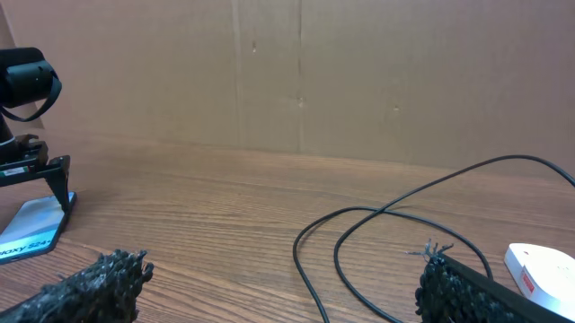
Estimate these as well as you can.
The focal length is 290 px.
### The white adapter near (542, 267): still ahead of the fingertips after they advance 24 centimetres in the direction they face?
no

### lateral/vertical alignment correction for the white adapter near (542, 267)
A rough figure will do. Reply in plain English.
27 centimetres right and 16 centimetres down to line up with the white adapter near (542, 267).

